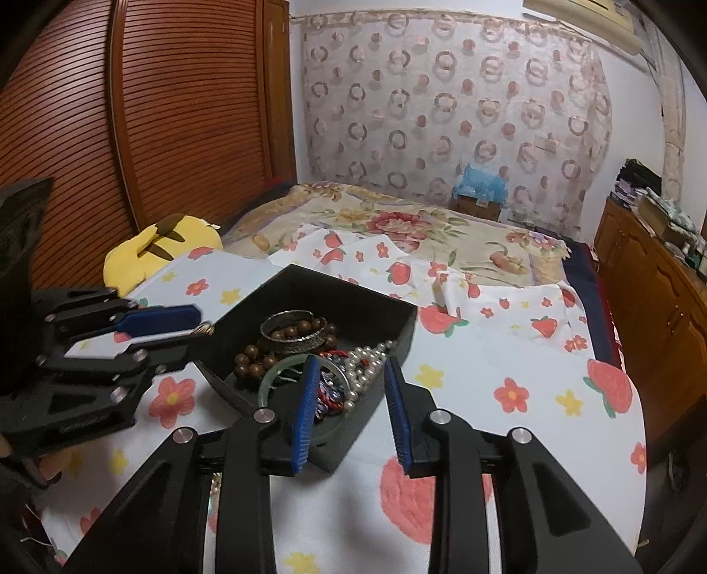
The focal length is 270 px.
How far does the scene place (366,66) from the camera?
4.700 feet

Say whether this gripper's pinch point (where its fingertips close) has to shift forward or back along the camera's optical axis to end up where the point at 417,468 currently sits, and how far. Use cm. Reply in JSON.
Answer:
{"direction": "back", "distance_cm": 6.5}

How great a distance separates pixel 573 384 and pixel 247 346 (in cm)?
31.7

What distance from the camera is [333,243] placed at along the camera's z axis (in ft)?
3.011

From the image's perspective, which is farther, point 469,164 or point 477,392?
point 469,164

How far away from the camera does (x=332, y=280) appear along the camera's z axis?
232 millimetres

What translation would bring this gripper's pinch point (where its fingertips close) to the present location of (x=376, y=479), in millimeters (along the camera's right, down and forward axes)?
(15, 87, 26)

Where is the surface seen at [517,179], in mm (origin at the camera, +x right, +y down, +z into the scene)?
(1154, -828, 1512)

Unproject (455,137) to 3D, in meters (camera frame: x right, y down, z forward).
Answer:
(0.719, -1.119, 1.553)

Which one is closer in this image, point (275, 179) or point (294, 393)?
point (294, 393)

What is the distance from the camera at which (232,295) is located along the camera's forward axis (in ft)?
1.024

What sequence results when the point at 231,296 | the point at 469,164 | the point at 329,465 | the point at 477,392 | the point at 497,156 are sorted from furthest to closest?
the point at 469,164
the point at 497,156
the point at 231,296
the point at 477,392
the point at 329,465

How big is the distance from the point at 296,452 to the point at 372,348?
0.176 meters

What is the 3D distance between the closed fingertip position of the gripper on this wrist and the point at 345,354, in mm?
104

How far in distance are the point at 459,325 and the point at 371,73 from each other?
203.2cm

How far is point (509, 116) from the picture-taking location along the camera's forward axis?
1282 mm

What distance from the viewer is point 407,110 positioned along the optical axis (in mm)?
1559

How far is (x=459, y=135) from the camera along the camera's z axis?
1.534 metres

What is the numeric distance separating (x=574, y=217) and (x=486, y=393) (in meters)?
1.997

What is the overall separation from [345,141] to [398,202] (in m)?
1.008

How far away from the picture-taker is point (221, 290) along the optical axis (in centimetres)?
32.0

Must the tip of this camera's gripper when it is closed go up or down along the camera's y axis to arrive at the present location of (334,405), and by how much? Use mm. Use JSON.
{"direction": "down", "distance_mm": 42}

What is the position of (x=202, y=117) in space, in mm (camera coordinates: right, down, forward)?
(-570, -685, 746)

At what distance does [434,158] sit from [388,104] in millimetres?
525

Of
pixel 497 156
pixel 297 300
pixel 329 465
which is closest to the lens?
pixel 329 465

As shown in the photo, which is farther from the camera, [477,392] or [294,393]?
[477,392]

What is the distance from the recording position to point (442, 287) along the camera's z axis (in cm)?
64.2
